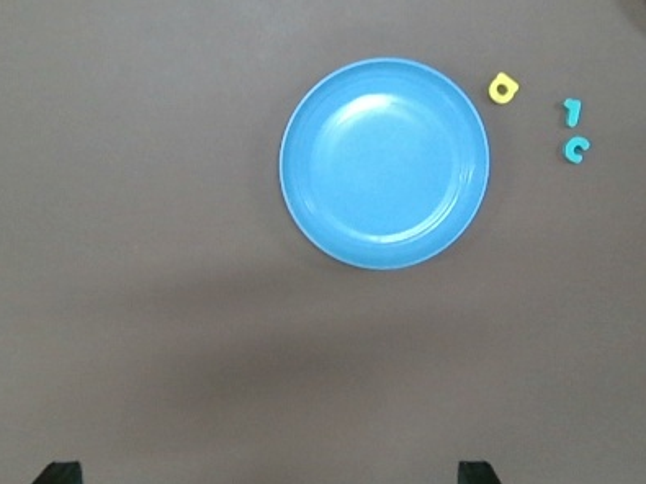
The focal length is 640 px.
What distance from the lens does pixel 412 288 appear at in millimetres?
645

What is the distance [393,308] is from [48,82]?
1.309ft

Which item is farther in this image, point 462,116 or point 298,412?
point 298,412

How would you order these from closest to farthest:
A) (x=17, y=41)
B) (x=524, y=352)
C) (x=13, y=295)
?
(x=17, y=41) → (x=13, y=295) → (x=524, y=352)

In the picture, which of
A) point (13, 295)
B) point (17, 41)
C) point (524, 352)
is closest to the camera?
point (17, 41)

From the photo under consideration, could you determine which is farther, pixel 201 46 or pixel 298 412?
pixel 298 412

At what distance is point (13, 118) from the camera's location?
59.1 centimetres

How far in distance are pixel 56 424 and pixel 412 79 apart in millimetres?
500

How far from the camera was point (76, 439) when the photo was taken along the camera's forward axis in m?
0.656

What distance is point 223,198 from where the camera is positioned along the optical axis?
617 millimetres

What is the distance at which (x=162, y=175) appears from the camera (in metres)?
0.609

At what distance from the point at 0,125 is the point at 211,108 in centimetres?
20.0

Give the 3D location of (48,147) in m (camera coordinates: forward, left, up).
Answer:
(0.598, 0.263, 0.090)

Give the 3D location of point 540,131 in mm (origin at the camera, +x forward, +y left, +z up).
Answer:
(622, -213, 108)

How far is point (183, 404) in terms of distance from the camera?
655mm

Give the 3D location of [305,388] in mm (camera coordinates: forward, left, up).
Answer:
(659, 19, -152)

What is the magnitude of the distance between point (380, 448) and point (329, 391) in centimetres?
8.6

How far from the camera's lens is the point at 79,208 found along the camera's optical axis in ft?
2.004

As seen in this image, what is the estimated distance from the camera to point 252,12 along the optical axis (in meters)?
0.585

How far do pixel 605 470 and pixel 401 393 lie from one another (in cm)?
24.8

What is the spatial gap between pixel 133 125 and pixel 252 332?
23.5 cm

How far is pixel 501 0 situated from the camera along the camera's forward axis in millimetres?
596

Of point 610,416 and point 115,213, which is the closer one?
point 115,213
